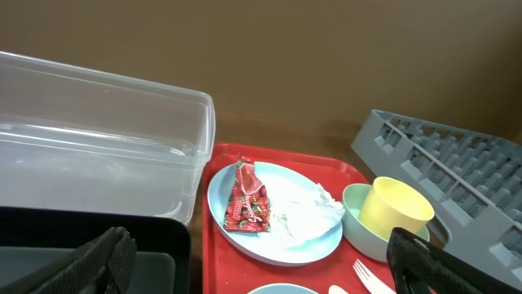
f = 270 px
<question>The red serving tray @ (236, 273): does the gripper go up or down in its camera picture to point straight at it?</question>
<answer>down</answer>
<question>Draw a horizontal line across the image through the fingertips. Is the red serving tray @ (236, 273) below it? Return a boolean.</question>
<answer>true</answer>
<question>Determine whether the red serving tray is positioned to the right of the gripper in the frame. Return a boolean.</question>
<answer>false</answer>
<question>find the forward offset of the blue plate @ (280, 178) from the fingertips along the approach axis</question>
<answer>roughly 29.4 centimetres</answer>
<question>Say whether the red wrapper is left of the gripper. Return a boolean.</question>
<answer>true</answer>
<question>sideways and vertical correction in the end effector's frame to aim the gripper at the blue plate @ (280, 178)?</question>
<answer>3.0 centimetres to the right / 16.1 centimetres down</answer>
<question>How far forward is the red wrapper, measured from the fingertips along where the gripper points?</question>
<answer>roughly 19.4 centimetres</answer>
